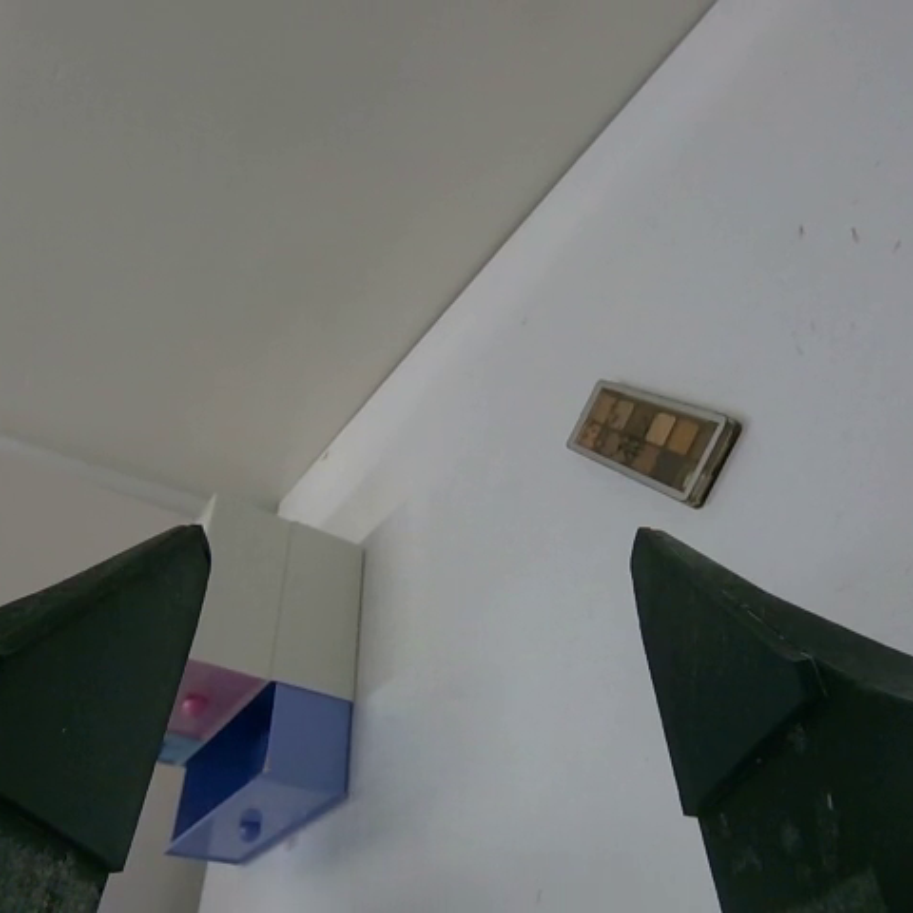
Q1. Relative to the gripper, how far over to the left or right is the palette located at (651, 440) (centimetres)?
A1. right by 12.6 cm

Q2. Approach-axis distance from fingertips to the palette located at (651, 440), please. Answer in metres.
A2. 0.209 m

